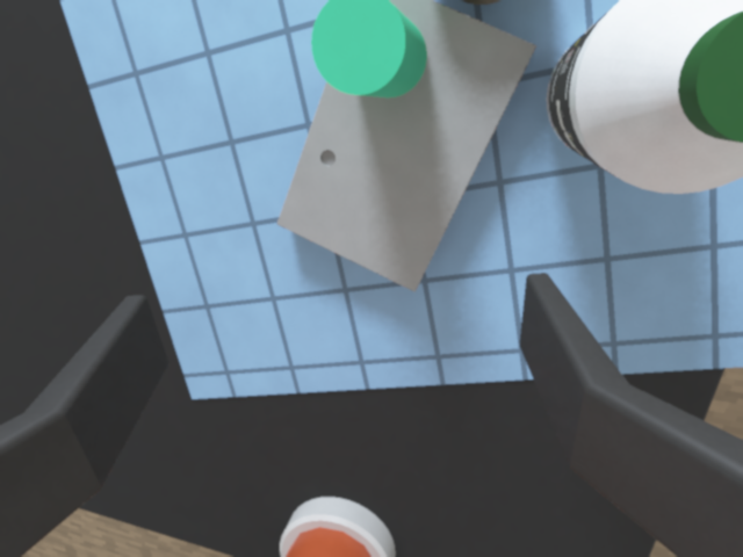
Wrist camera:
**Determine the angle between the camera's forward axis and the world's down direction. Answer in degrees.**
23 degrees

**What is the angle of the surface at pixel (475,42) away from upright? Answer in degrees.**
90 degrees

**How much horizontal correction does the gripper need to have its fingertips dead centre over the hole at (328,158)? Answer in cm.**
6.8 cm

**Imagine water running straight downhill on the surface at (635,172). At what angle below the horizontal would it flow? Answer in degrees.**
58 degrees

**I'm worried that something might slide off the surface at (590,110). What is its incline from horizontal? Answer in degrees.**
58 degrees

